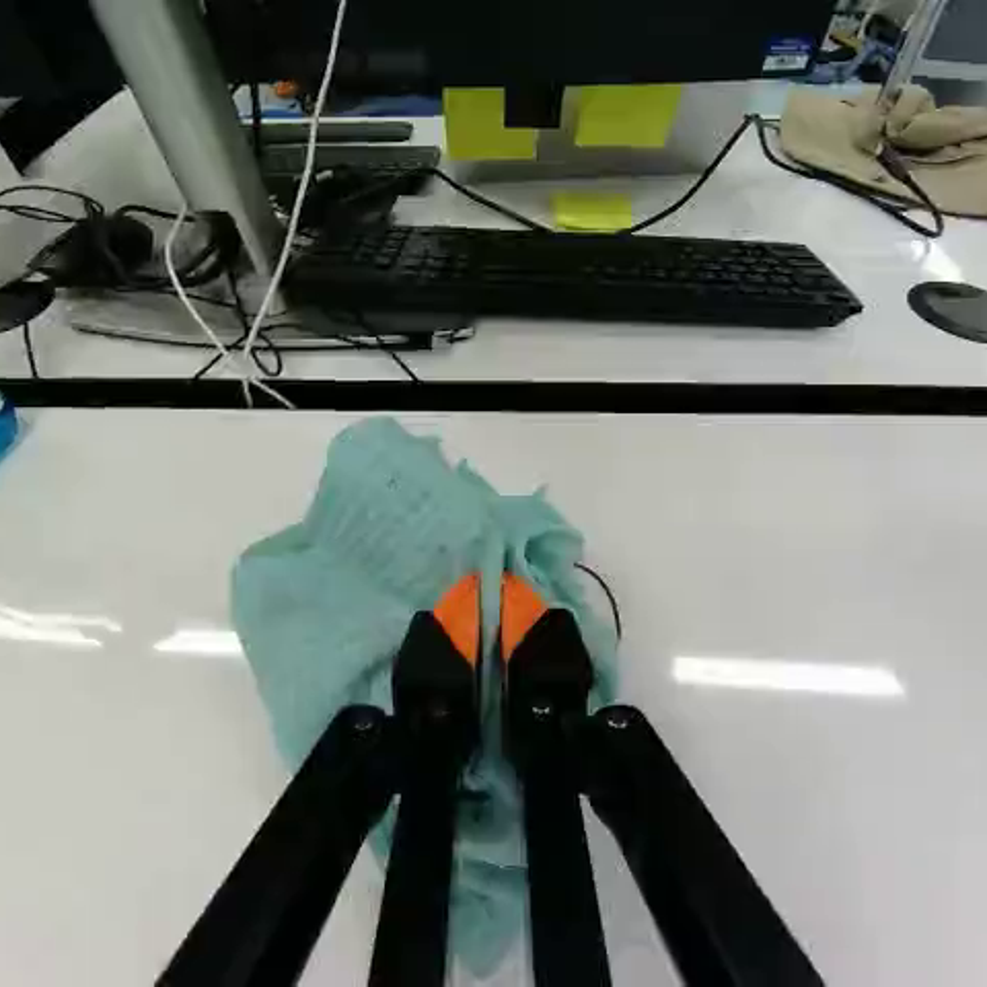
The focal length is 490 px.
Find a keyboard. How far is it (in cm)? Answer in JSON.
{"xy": [582, 276], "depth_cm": 38.2}
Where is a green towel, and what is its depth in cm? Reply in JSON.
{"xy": [354, 547], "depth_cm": 19.6}
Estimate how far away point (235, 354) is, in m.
0.372
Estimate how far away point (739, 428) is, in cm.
32.7
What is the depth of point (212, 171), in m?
0.305
